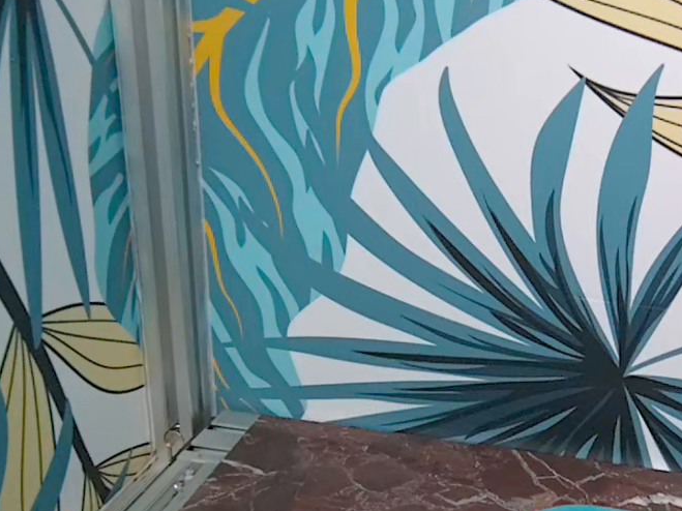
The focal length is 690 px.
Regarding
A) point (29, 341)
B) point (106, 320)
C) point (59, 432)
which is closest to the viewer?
point (29, 341)

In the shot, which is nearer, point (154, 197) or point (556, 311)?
point (556, 311)

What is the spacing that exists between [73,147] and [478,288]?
0.818ft

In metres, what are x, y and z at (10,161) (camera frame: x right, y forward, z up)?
(-0.155, 0.410, 0.038)

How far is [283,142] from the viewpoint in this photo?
50.0 cm

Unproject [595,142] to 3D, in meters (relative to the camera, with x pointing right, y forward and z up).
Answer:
(0.165, 0.439, 0.069)

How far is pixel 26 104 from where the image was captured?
41.8cm

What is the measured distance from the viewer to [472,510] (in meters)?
0.40

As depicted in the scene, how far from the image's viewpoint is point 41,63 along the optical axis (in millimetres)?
427

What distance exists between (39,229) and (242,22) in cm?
16.9

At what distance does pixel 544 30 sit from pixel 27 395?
0.36 meters

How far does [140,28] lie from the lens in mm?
483

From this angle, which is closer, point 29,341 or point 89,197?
point 29,341

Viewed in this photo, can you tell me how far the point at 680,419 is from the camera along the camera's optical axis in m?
0.46

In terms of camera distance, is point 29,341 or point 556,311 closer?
point 29,341

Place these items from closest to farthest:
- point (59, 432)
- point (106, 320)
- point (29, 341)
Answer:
point (29, 341) < point (59, 432) < point (106, 320)

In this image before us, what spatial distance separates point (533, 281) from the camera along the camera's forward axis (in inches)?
18.43

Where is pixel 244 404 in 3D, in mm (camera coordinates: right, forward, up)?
(-68, 552, -109)

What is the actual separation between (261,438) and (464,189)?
0.21 metres

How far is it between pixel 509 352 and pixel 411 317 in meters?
0.07

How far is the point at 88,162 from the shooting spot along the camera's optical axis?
467 mm

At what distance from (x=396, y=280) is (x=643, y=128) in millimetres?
190

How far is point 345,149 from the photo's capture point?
48.8 centimetres
